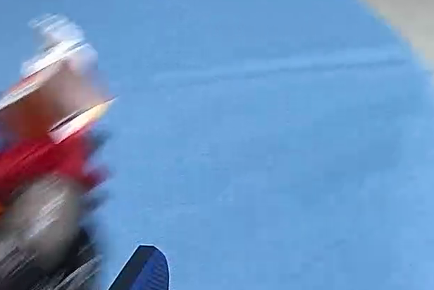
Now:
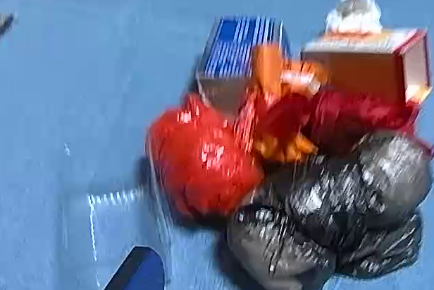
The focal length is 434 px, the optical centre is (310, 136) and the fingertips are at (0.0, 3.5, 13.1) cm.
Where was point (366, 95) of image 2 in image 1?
[23, 146]
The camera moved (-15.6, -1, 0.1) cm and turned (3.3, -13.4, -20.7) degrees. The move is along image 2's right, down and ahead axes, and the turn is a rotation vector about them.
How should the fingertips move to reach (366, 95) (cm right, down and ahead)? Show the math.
Same point in image 1: (23, 146)
Lens distortion: too large to triangulate
Depth ~ 27.7 cm
Right of the camera = (x - centre x) * depth / focal length = (366 - 310) * 27.7 / 434 = 3.6 cm
Down from the camera = (y - centre y) * depth / focal length = (95 - 136) * 27.7 / 434 = -2.6 cm
Offset = (right, down, depth) - fingertips = (3.6, -2.6, 27.7) - (0.0, 3.5, 13.1) = (3.6, -6.1, 14.6) cm
Between the fingers? no
